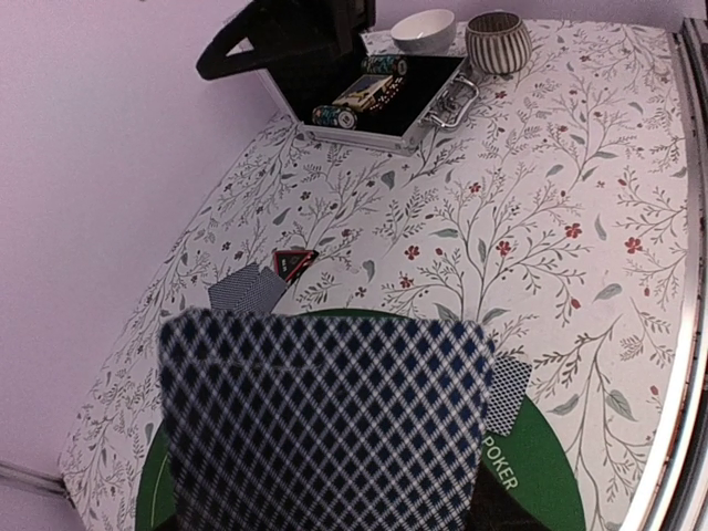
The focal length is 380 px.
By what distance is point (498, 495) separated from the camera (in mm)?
63

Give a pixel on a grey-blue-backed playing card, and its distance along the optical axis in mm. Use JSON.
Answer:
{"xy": [321, 426], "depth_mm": 56}

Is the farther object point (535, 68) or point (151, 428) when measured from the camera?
point (535, 68)

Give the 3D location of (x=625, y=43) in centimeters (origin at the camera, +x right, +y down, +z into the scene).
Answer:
(43.8, -34.7, 42.2)

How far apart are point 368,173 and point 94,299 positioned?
476mm

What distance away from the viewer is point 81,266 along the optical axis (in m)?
0.488

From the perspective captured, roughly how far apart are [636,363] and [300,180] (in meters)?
0.481

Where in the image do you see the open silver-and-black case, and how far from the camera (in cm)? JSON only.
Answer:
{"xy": [376, 94], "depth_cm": 55.3}

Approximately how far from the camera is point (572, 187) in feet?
1.137

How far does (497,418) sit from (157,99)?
2.096ft

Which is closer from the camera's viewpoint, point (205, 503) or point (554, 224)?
point (205, 503)

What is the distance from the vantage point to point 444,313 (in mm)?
341

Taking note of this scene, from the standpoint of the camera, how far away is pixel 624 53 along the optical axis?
413 mm

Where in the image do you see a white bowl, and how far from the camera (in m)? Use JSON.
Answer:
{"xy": [424, 28], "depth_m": 0.564}

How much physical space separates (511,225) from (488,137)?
14.2 cm

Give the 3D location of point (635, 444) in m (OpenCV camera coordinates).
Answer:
(0.215, 0.139, 0.206)

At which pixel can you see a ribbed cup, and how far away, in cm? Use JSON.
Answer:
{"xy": [497, 41], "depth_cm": 43.8}

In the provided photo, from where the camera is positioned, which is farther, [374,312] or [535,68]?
[535,68]

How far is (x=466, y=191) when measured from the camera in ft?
1.330

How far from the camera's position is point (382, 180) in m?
0.473

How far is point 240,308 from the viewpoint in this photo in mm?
459
